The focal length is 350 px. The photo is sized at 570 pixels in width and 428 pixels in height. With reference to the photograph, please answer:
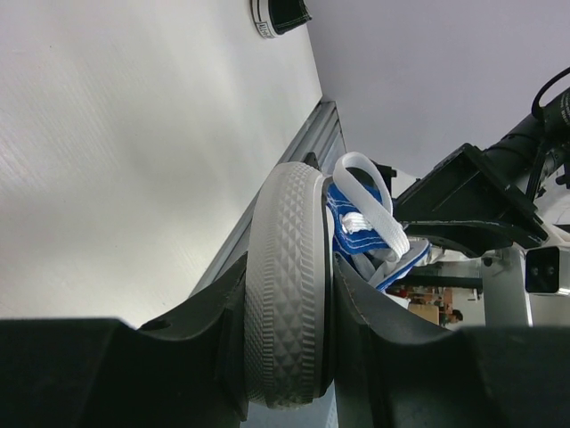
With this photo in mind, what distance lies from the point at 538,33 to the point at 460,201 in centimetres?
50.7

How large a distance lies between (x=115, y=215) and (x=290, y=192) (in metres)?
0.197

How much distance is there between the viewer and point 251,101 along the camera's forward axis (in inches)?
18.32

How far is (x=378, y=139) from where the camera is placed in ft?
2.702

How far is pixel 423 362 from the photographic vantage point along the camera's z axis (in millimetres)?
46

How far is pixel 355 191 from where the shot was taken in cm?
17.4

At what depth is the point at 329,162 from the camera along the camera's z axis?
29.51 inches

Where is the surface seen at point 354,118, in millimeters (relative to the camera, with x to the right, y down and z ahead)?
(150, -224, 808)

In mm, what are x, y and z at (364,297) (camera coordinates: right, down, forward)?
(20, 22, 92)

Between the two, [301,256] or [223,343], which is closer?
[223,343]

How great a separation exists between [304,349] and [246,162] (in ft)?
1.207

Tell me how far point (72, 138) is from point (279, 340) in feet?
0.727

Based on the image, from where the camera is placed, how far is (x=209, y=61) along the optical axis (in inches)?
15.12

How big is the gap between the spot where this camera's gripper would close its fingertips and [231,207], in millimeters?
280

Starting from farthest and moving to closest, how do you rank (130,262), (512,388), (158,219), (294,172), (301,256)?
(158,219) → (130,262) → (294,172) → (301,256) → (512,388)

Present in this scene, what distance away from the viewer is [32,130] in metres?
0.217

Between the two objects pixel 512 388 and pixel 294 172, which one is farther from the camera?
pixel 294 172

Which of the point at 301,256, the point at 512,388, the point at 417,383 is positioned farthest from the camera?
the point at 301,256

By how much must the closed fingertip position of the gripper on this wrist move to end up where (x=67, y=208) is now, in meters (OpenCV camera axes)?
(-0.154, -0.024, 0.088)

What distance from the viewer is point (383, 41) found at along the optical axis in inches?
26.72

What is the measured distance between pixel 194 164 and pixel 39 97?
15.3cm

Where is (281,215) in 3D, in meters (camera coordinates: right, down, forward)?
(-0.003, 0.000, 0.123)

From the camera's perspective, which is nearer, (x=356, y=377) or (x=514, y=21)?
(x=356, y=377)

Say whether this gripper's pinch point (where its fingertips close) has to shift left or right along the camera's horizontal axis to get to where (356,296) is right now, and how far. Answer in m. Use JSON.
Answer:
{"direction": "right", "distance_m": 0.017}

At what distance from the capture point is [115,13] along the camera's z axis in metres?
0.273

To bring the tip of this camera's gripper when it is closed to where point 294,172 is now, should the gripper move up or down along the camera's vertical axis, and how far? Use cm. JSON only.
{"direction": "up", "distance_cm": 3.6}

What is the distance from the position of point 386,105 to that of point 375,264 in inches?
25.33
